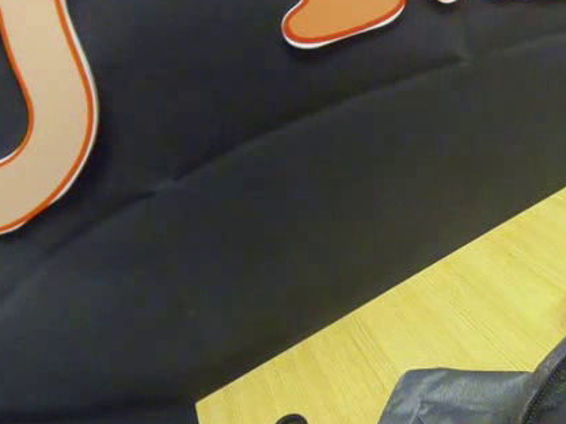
1. How far away does the surface at (544, 104) sit from the point where this was shot?
0.499 m
2. Which sits closer to the camera, the surface at (546, 327) or the surface at (543, 398), in this frame?
the surface at (543, 398)
3. distance the surface at (544, 104) and the surface at (411, 152)
0.212 m
4. Which one is deeper in the image, the surface at (411, 152) or the surface at (281, 12)?
the surface at (411, 152)
5. Checking: how far is the surface at (508, 62) from my camera right now?
0.451 m
